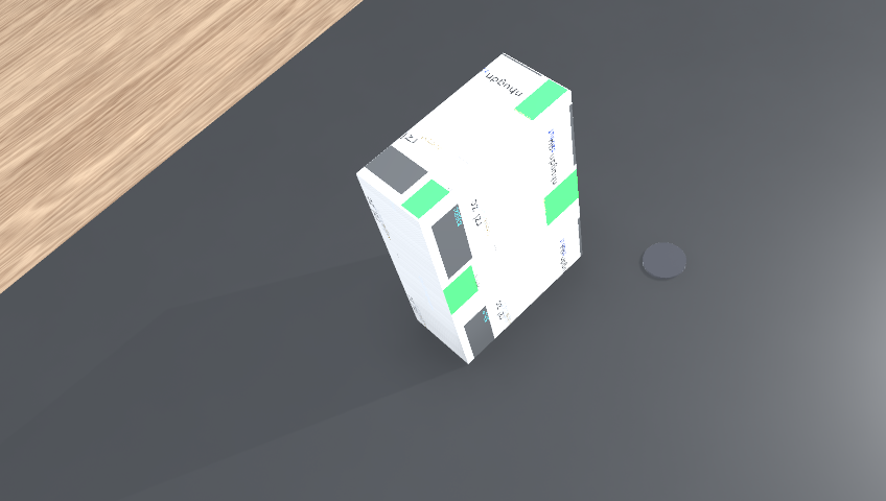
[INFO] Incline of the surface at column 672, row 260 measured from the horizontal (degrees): 0
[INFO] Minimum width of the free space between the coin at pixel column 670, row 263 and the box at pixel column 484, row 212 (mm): 33
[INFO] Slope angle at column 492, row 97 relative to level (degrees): 0
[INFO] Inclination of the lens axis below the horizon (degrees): 54
